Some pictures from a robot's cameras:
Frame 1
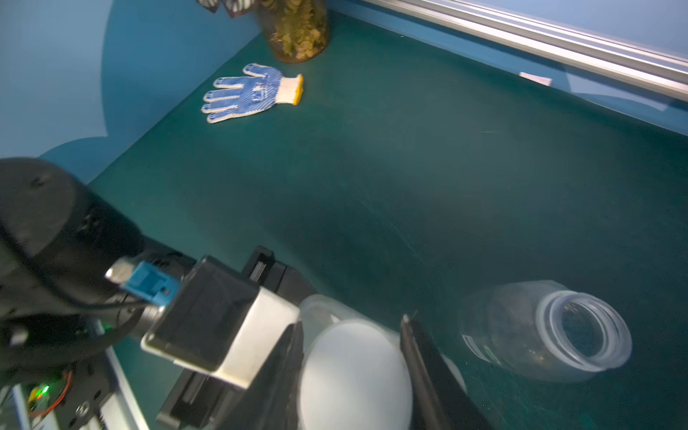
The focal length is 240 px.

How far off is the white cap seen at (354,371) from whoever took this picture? 7.5 cm.
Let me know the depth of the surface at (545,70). 40.2 cm.
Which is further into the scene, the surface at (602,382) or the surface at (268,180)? The surface at (268,180).
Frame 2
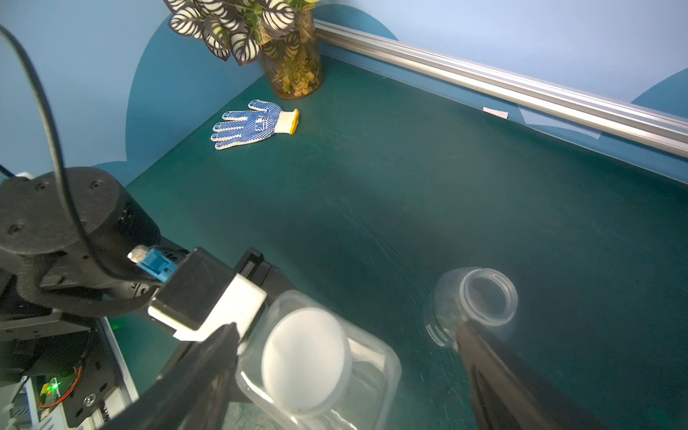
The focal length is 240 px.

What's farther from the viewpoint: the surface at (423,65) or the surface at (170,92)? The surface at (170,92).
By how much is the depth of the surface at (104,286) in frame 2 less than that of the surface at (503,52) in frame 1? 23.4 cm.
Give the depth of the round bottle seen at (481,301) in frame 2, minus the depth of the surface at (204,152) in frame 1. -28.2 cm.
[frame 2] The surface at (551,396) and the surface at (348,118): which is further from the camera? The surface at (348,118).
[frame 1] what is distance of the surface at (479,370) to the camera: 27.2 cm.
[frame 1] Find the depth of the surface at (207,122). 50.9 cm.
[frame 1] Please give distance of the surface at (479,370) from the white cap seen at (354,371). 27.8 cm.
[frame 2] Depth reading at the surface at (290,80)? 60.1 cm.
